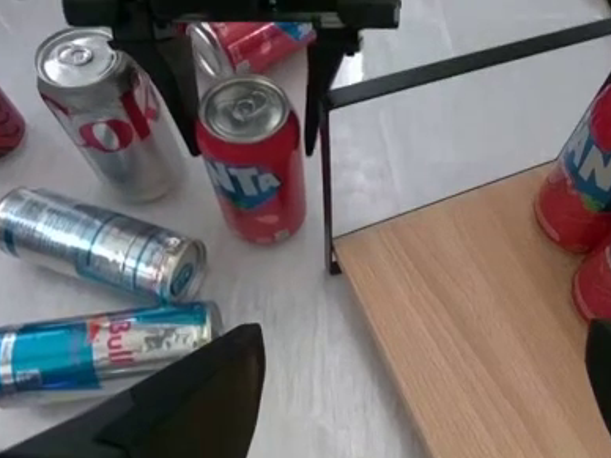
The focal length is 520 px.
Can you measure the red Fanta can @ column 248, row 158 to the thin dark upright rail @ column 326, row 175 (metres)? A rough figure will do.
0.05
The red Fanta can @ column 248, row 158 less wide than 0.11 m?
yes
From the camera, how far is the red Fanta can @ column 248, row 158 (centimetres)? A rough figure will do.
30
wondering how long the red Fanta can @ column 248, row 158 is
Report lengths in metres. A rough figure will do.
0.12
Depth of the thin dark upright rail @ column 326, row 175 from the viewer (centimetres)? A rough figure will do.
28
